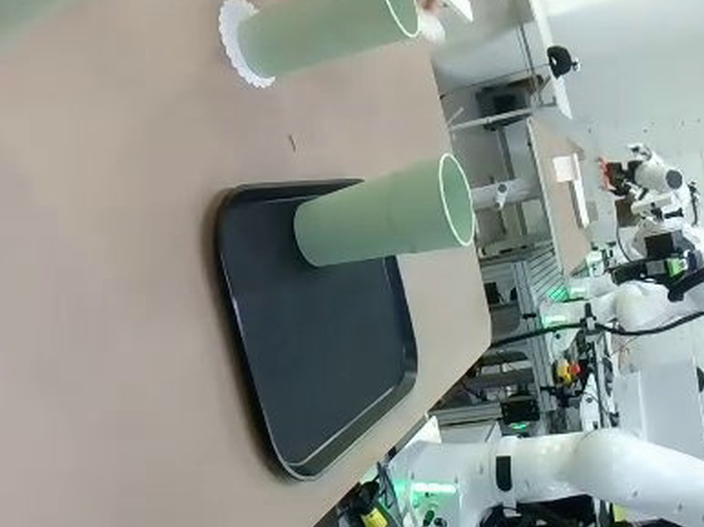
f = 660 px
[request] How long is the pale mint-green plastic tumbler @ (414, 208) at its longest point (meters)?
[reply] 0.172 m
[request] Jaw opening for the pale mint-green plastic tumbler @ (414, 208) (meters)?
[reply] 0.069 m
